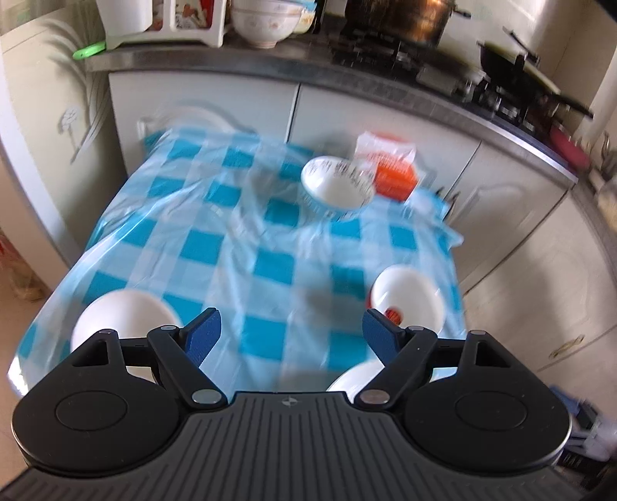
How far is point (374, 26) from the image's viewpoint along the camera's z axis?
0.47 meters

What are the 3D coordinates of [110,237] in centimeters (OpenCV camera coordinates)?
(-26.4, -0.8, 35.2)

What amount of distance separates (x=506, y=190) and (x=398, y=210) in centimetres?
36.4

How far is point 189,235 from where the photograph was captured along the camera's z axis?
40.0 centimetres

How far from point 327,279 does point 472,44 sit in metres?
0.98

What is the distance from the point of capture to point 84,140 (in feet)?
1.67

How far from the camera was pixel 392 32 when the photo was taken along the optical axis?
469 millimetres

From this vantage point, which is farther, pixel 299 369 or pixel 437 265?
pixel 437 265

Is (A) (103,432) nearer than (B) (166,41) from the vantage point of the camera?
Yes

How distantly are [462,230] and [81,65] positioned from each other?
104.0 cm

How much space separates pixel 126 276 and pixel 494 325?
104.4cm

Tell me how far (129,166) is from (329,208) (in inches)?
20.72

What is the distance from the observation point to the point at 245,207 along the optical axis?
1.481 feet

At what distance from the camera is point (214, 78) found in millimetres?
447

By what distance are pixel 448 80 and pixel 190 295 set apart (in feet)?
2.33

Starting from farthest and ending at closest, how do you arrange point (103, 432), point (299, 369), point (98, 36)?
point (98, 36)
point (299, 369)
point (103, 432)

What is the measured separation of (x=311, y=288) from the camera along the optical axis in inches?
15.43

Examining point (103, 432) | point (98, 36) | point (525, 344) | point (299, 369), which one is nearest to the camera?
point (103, 432)

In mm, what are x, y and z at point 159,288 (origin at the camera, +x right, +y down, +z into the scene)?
(-175, 59, 343)

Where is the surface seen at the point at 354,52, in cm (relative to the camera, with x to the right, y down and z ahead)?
(12.3, -38.6, 47.9)

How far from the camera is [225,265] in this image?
0.38 m

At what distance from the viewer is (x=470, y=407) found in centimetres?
4.9

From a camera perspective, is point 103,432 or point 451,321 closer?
point 103,432
